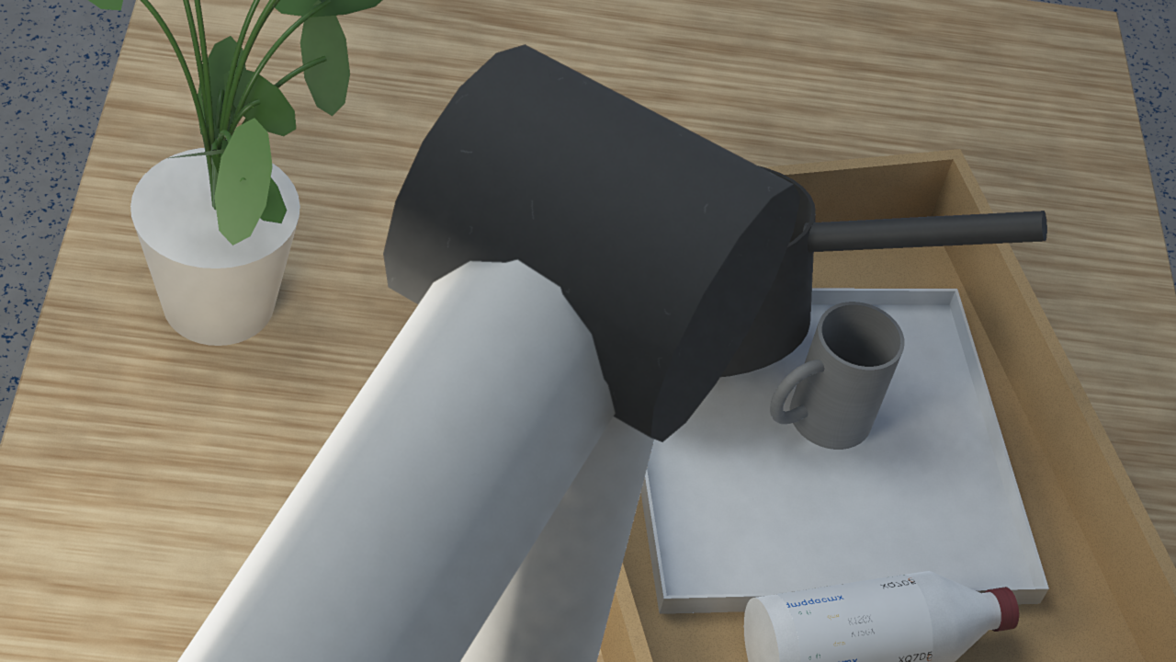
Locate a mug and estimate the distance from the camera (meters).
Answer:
[837, 386], 1.390 meters

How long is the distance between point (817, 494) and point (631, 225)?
2.704 feet

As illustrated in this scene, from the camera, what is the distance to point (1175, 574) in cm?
132.4

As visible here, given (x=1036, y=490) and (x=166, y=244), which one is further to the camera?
(x=1036, y=490)

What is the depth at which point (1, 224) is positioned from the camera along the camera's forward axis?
93.33 inches

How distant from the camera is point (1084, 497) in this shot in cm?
141.9

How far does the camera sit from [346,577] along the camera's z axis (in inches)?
23.32

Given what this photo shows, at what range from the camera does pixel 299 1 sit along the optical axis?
1339 millimetres

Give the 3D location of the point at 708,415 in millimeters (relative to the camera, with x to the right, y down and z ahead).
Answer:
(93, 65, 1450)

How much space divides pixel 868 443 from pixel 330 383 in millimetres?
416

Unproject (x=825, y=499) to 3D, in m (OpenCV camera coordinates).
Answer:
(0.178, 0.127, 1.412)

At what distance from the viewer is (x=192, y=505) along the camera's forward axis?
134.4cm

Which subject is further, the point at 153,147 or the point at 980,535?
the point at 153,147

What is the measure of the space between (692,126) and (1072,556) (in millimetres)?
509

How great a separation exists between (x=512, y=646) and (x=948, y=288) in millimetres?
843

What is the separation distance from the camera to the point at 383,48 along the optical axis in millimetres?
1675

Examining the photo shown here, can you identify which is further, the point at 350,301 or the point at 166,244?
the point at 350,301

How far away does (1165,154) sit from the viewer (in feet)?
9.00

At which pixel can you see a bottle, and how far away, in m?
[876,621], 1.273 m
